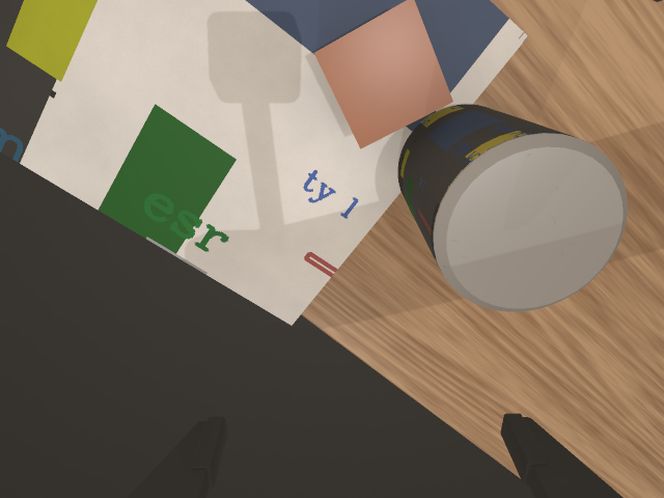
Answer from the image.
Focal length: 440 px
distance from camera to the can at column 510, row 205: 16.2 cm
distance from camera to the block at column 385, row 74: 20.1 cm
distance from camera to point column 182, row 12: 23.3 cm
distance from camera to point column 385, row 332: 31.6 cm
